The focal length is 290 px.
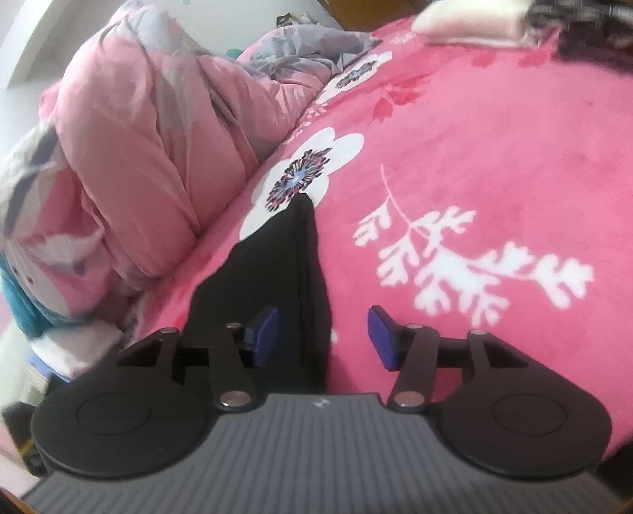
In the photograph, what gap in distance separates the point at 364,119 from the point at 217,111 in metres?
0.301

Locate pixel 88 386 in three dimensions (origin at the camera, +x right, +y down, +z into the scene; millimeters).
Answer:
(-55, 33, 47)

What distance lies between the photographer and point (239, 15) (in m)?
1.844

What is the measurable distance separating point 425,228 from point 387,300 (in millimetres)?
56

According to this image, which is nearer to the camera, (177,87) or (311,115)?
(177,87)

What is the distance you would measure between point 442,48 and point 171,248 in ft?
2.143

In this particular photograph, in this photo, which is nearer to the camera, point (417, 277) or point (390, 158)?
point (417, 277)

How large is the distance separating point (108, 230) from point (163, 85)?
0.288 metres

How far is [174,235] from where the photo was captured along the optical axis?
539mm

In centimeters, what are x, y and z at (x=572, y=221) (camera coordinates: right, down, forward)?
(13.3, -1.4, 11.5)

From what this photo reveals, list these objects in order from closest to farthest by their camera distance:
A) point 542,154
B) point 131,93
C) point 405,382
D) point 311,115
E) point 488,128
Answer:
point 405,382 < point 542,154 < point 488,128 < point 131,93 < point 311,115

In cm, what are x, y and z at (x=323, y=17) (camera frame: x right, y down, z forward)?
(0.8, -181.9, 181.6)

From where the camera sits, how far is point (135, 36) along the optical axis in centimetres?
35.6

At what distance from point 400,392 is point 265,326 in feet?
0.219

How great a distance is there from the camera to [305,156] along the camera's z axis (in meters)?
0.482

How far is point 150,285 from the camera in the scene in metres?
0.670

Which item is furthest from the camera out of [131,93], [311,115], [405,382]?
[311,115]

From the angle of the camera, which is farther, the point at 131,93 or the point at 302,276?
the point at 131,93

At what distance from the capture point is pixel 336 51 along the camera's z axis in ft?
2.510

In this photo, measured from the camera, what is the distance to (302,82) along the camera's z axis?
0.694 metres

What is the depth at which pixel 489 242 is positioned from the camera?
0.150m

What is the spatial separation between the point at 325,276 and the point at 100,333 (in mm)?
744

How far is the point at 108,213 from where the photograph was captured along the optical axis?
419 millimetres
